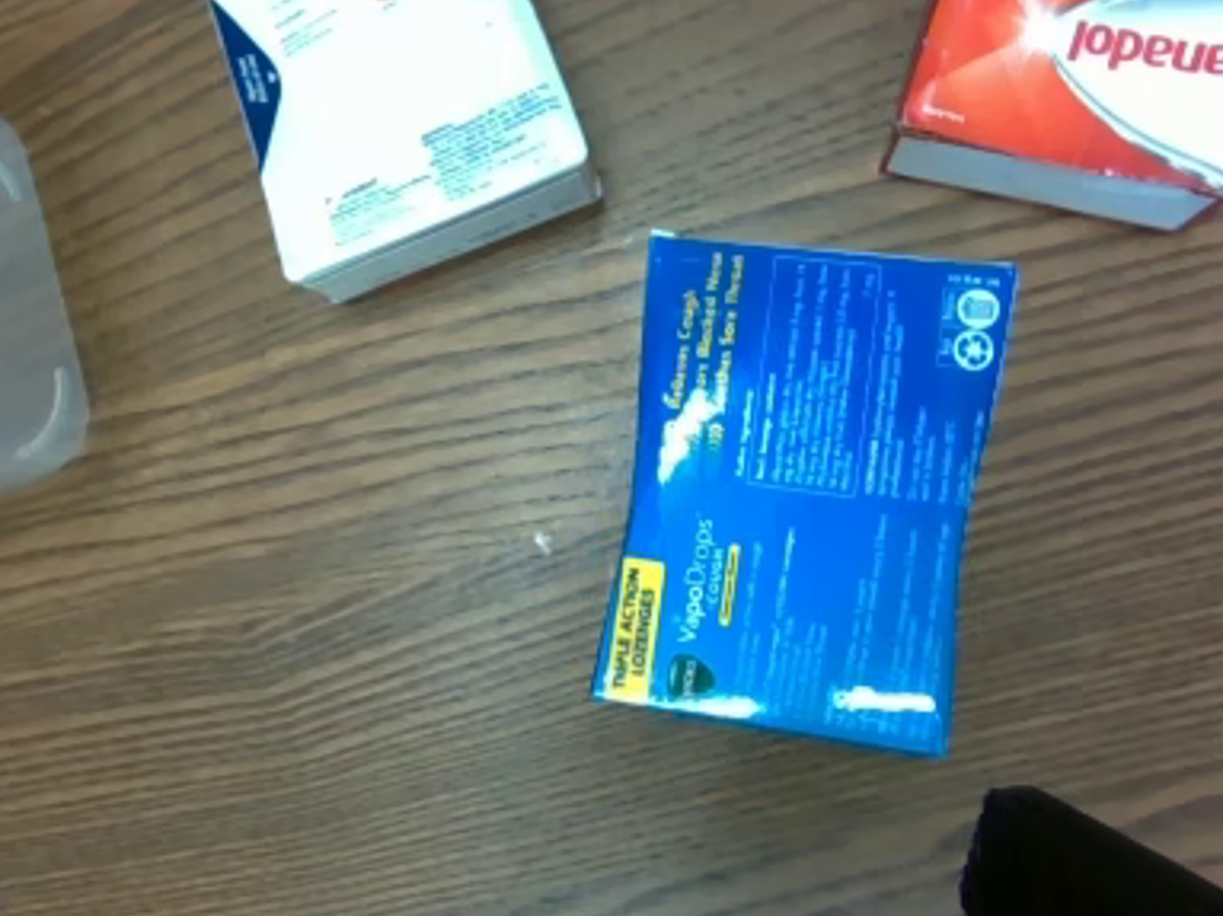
### Which side border of the image, left or right, has less space between it and the red Panadol box near (1096, 52)?
A) right B) left
A

### Which half of the photo should I crop off to keep the red Panadol box near (1096, 52), left or right?
A) right B) left
B

